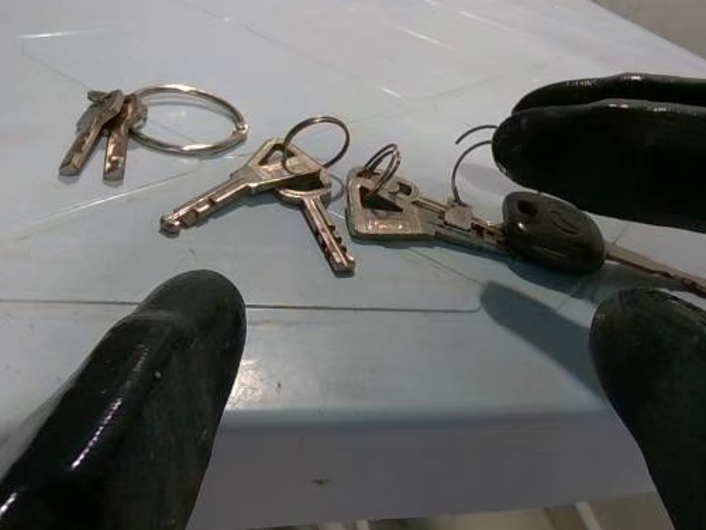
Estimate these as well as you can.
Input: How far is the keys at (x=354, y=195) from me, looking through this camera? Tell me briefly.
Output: The keys at (x=354, y=195) sits 173 mm from the camera.
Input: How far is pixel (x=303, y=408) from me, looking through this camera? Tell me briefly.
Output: Pixel (x=303, y=408) sits 113 mm from the camera.
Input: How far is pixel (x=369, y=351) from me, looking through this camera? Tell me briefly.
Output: Pixel (x=369, y=351) sits 129 mm from the camera.
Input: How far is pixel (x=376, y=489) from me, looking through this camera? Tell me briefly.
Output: Pixel (x=376, y=489) sits 126 mm from the camera.
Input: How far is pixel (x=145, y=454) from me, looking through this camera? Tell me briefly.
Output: Pixel (x=145, y=454) sits 66 mm from the camera.
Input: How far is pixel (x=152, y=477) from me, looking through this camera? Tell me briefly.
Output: Pixel (x=152, y=477) sits 69 mm from the camera.
